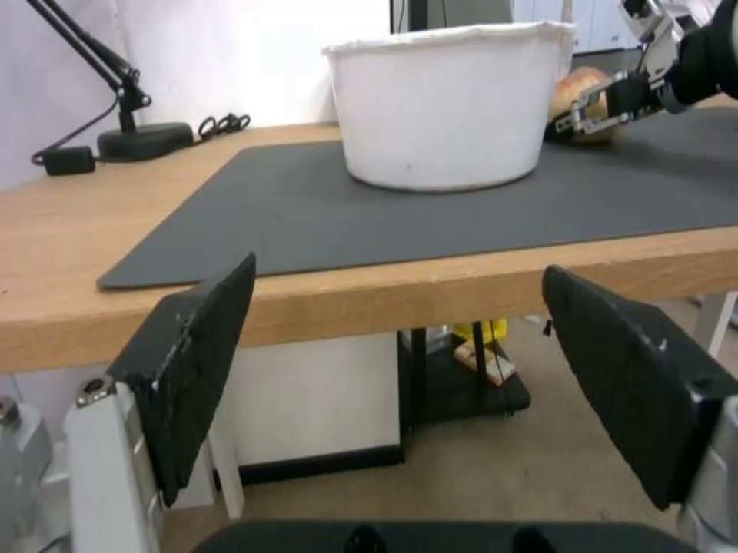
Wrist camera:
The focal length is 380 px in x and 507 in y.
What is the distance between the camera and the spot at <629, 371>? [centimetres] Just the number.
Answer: 8.9
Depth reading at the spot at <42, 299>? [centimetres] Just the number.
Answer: 22.7
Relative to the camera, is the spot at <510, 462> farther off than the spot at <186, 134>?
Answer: yep
